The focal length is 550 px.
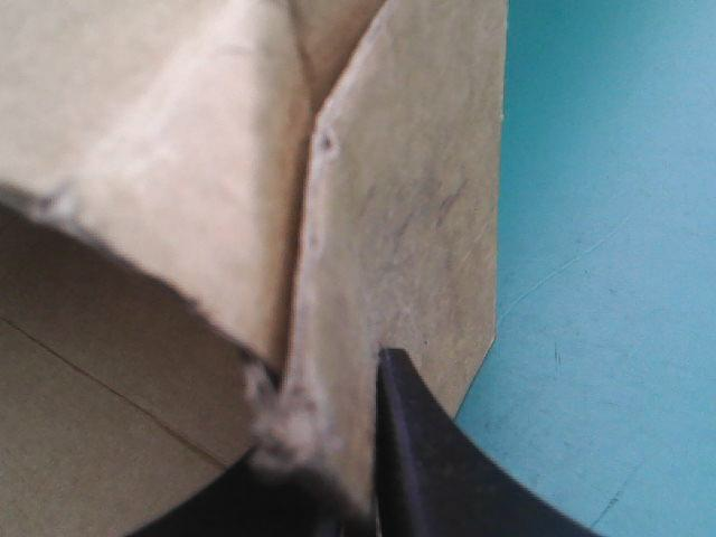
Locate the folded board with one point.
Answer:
(393, 201)

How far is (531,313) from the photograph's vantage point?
23.4cm

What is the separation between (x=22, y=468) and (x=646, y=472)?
0.815 feet

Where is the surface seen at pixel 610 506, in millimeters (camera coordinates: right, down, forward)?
(88, 91, 193)

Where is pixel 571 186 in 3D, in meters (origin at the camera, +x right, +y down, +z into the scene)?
(0.101, -0.026, 0.261)

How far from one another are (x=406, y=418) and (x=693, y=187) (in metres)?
0.218

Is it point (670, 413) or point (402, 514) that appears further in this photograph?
point (670, 413)

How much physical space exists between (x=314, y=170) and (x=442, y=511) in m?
0.048

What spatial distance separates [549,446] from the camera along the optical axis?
0.206m

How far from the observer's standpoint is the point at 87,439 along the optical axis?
0.236 meters

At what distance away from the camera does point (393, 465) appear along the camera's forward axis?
8.0cm

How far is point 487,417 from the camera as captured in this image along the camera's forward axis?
0.709ft

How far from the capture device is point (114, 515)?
0.730 ft

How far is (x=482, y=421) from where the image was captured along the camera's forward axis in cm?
21.6

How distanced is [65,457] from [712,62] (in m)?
0.355

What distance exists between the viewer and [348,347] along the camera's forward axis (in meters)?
0.090

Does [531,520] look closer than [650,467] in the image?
Yes

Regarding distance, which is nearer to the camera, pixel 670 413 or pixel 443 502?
pixel 443 502
